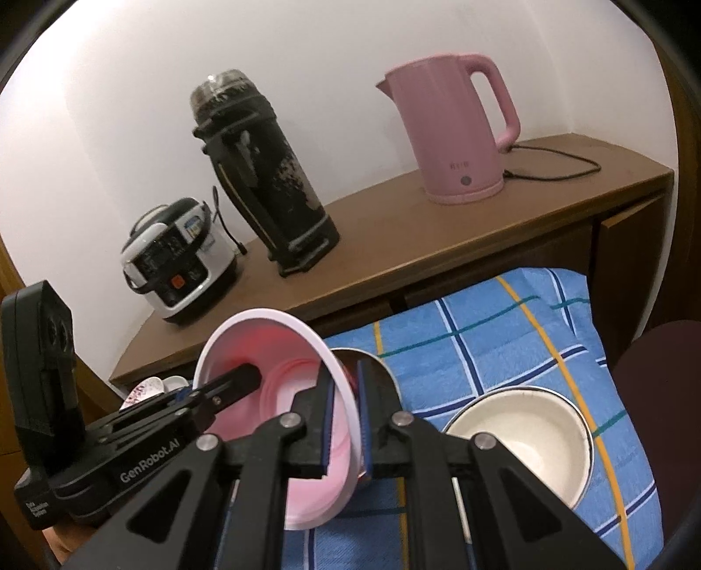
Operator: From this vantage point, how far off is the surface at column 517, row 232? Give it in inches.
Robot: 10.6 inches
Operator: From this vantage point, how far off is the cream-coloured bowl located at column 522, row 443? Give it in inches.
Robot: 5.5 inches
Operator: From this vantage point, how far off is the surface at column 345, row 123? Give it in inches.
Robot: 20.9 inches
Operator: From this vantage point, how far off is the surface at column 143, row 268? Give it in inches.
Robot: 14.7 inches
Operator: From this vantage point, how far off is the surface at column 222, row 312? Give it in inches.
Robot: 16.6 inches
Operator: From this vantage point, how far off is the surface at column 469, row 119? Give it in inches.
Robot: 11.3 inches
